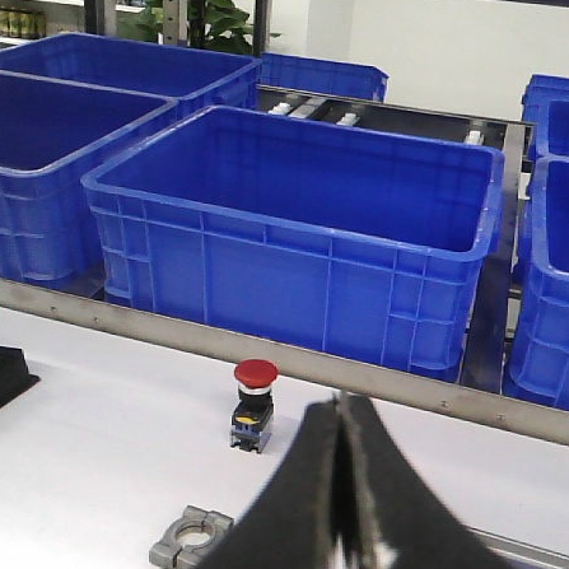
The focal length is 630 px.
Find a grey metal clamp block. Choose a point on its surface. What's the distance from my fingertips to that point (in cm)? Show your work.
Where the fingertips would meet: at (344, 446), depth ≈ 11.7 cm
Grey metal clamp block: at (169, 555), depth ≈ 43.4 cm
Ahead = object depth − fingertip depth = 43.4 − 11.7 = 31.7 cm
Right of the fingertips ≈ -11.2 cm
Down from the fingertips ≈ 16.1 cm
Total distance = √(ahead² + right² + down²) = √(31.7² + (-11.2)² + 16.1²) = 37.3 cm
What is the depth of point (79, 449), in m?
0.54
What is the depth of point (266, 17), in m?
2.30
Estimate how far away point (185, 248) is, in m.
0.66
